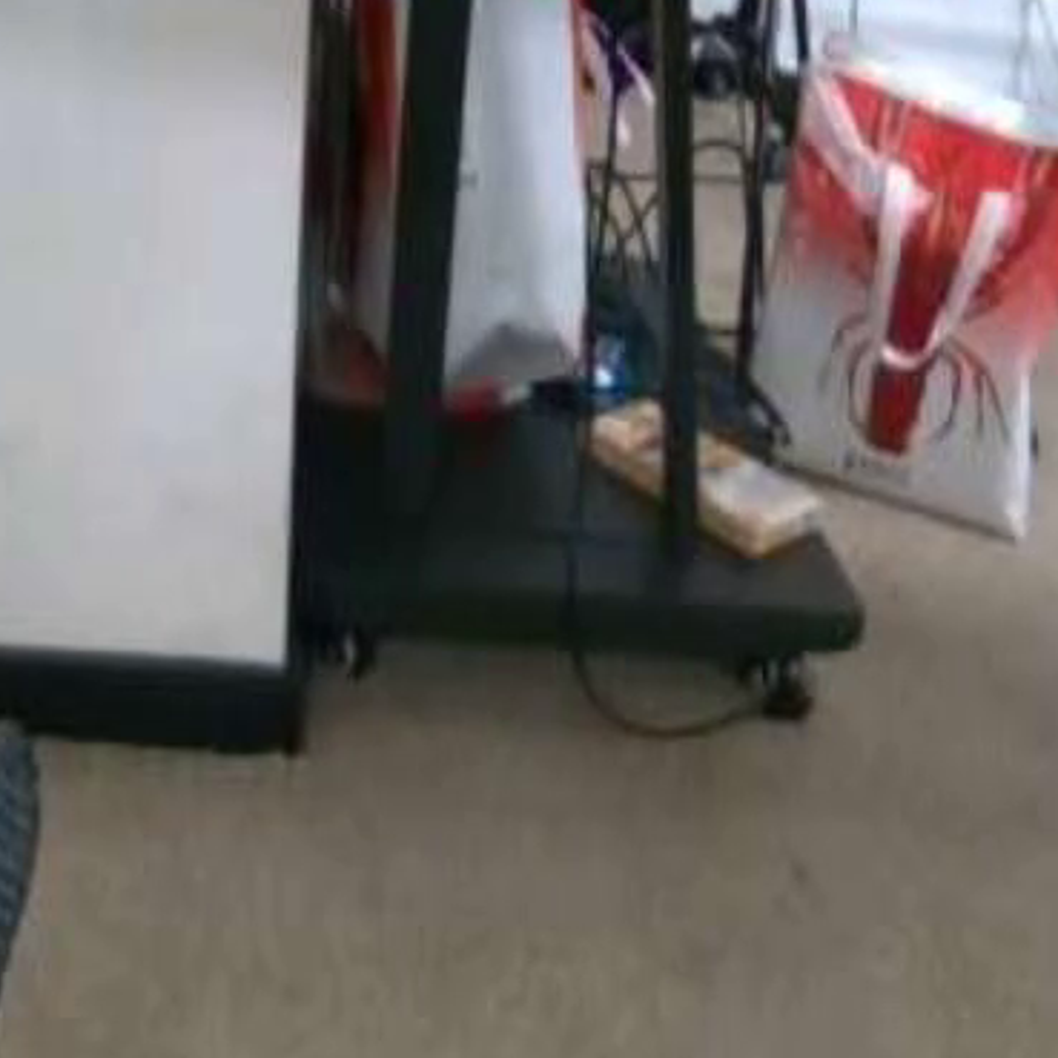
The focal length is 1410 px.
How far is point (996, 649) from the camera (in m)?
1.190
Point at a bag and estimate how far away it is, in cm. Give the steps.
Position in the image: (941, 213)
Endpoints: (779, 254), (1053, 328)
Span in pixels = sqrt((1053 - 779)^2 + (328 - 254)^2) = 284 px
Actual span ≈ 25.6 cm
Depth = focal length * actual span / span in pixels = 1410 * 25.6 / 284 = 127.1 cm
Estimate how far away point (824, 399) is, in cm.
136.7
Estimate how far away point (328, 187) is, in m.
1.085
